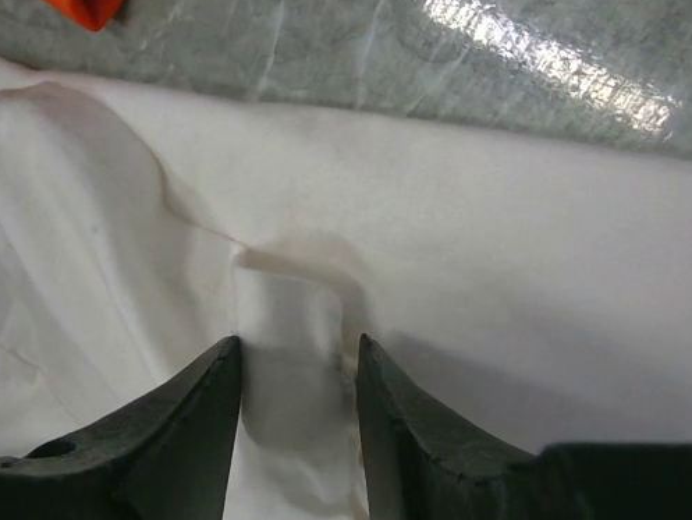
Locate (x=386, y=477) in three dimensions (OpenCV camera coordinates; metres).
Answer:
(0.006, 0.033, 0.082)

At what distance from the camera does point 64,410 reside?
24.8 cm

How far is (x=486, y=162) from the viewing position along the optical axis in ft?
0.442

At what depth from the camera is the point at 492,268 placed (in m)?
0.140

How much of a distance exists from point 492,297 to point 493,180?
29 millimetres

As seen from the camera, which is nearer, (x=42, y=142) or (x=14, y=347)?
(x=42, y=142)

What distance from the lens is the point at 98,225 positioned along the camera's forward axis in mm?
167

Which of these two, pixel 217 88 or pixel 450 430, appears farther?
pixel 217 88

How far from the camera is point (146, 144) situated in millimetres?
181

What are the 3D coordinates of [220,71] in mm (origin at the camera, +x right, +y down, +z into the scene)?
(-41, -61, 178)

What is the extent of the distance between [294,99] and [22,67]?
0.136m

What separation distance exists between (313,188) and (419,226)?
31 millimetres

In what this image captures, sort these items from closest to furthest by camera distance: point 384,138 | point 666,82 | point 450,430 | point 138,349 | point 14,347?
point 450,430 → point 666,82 → point 384,138 → point 138,349 → point 14,347

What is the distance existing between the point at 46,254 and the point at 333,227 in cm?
10.4

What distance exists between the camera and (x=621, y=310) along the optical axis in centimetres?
12.6

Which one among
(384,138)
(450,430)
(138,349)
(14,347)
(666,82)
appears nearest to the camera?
(450,430)

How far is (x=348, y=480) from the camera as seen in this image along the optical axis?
0.153 m

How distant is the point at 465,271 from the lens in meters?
0.144

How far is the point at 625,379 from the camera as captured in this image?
0.127m

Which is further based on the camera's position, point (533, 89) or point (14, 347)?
point (14, 347)

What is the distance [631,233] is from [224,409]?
0.321 ft

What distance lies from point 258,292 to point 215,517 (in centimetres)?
5.6

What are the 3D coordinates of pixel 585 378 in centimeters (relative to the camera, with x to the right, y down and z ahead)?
(5.7, 2.8, 13.2)
